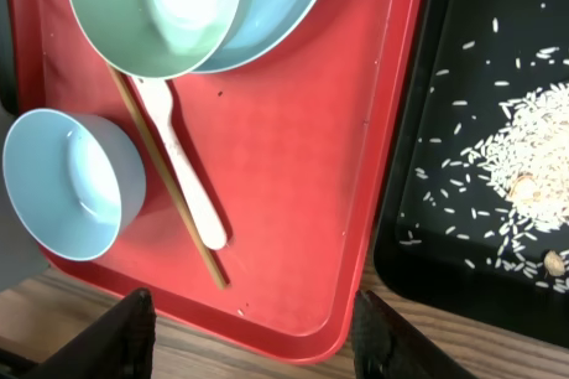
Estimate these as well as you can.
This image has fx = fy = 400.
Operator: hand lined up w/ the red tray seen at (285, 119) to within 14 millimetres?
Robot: no
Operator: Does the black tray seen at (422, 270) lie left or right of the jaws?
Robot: Hmm, right.
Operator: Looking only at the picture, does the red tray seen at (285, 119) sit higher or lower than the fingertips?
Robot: The red tray seen at (285, 119) is higher in the picture.
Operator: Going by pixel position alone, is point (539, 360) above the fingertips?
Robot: No.
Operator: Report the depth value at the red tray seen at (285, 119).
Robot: Somewhere near 264 millimetres.
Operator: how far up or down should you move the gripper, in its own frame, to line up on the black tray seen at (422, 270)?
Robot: The gripper should go 91 millimetres down.
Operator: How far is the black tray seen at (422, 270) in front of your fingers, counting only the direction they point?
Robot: I'd say 122 millimetres.
